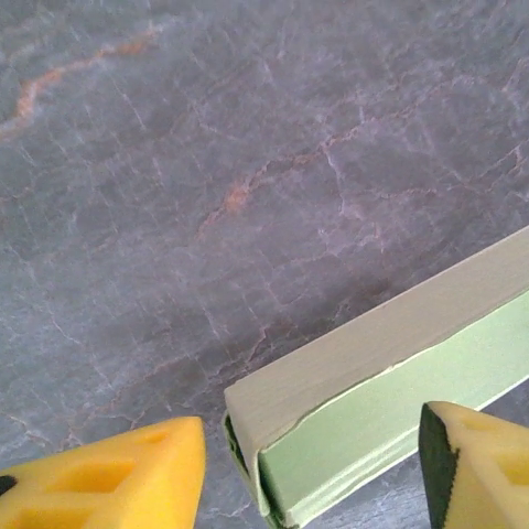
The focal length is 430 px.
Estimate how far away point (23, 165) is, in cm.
21.1
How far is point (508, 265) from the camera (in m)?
0.15
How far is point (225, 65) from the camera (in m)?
0.25
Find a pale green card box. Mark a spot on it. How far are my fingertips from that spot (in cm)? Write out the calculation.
Where the fingertips would meet: at (310, 426), depth ~ 9.4 cm
Pale green card box: at (322, 446), depth ~ 12.9 cm
Forward = object depth - fingertip depth = 12.9 - 9.4 = 3.5 cm
Right of the fingertips ~ 0.4 cm
Down from the fingertips ~ 1.9 cm
Total distance = sqrt(forward**2 + right**2 + down**2) = sqrt(3.5**2 + 0.4**2 + 1.9**2) = 4.0 cm
